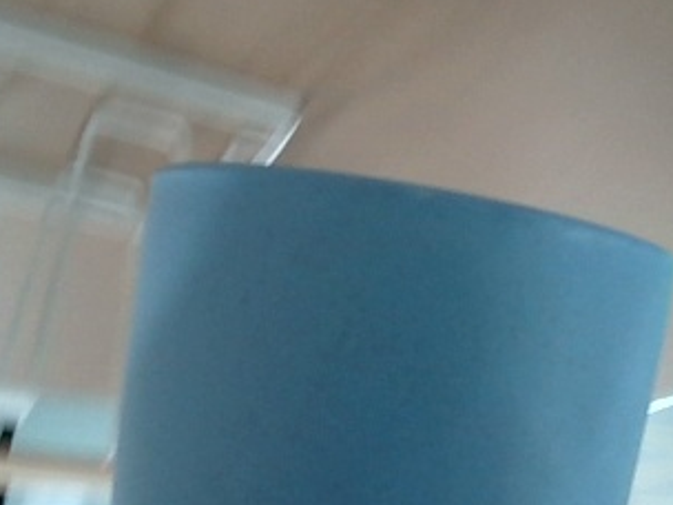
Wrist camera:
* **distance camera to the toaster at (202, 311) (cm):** Not in frame.
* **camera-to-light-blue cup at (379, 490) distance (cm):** 9.7
